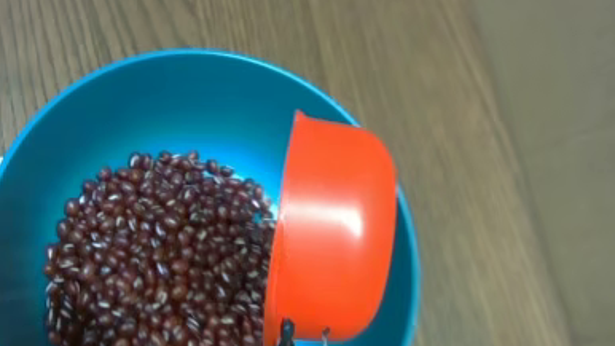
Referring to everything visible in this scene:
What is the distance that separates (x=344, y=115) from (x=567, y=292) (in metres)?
0.267

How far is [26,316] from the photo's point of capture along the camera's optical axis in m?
0.187

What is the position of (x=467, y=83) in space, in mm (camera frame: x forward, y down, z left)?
(435, -73, -131)

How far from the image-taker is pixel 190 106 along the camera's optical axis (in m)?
0.241

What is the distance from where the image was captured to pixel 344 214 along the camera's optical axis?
122 millimetres

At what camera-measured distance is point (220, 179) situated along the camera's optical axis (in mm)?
263

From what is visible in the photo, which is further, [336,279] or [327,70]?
[327,70]

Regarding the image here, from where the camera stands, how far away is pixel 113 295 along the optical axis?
21.1 centimetres

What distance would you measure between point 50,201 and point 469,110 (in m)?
0.326

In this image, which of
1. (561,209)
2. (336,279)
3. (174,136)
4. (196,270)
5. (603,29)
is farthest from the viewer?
(561,209)

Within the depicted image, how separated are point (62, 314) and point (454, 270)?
0.257 metres

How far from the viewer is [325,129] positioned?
0.136 m

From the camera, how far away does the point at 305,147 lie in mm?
129

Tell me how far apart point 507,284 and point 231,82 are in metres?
0.262

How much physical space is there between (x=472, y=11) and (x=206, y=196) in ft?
1.087

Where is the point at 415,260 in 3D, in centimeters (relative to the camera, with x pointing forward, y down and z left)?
(22.1, 3.7, -4.6)

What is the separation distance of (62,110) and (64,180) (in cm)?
4.0

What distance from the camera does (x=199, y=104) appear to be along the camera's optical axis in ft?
0.790

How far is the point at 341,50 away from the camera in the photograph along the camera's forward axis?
15.36 inches

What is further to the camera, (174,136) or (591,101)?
(591,101)

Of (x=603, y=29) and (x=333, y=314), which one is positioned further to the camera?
(x=603, y=29)

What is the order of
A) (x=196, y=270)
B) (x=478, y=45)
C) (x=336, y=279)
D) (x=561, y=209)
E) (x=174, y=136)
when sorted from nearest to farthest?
1. (x=336, y=279)
2. (x=196, y=270)
3. (x=174, y=136)
4. (x=561, y=209)
5. (x=478, y=45)

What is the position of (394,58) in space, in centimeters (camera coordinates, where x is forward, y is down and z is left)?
(41.0, -8.9, -6.7)
